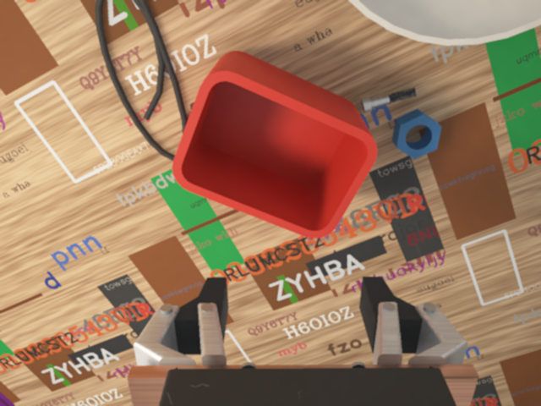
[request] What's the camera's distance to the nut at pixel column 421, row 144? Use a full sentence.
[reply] Along the camera's viewing axis, the nut at pixel column 421, row 144 is 28.5 centimeters out.
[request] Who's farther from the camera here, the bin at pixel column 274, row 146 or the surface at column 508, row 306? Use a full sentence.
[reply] Between the surface at column 508, row 306 and the bin at pixel column 274, row 146, the one that lies farther from the camera is the surface at column 508, row 306.
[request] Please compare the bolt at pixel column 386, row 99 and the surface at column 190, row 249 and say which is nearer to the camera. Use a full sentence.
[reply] The bolt at pixel column 386, row 99 and the surface at column 190, row 249 differ in depth, and the closer of them is the bolt at pixel column 386, row 99.
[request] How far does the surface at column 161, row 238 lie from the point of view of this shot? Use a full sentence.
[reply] The z-distance from the camera to the surface at column 161, row 238 is 33.1 centimeters.
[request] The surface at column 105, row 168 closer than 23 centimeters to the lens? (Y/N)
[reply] N
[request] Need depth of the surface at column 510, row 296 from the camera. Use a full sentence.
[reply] The camera sees the surface at column 510, row 296 at a depth of 34.9 centimeters.
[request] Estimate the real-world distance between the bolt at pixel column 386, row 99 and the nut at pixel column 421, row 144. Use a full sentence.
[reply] The distance separating the bolt at pixel column 386, row 99 and the nut at pixel column 421, row 144 is roughly 3.9 centimeters.
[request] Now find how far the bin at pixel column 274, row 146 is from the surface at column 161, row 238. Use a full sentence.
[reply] In the real scene, the surface at column 161, row 238 and the bin at pixel column 274, row 146 are separated by 11.3 centimeters, point to point.
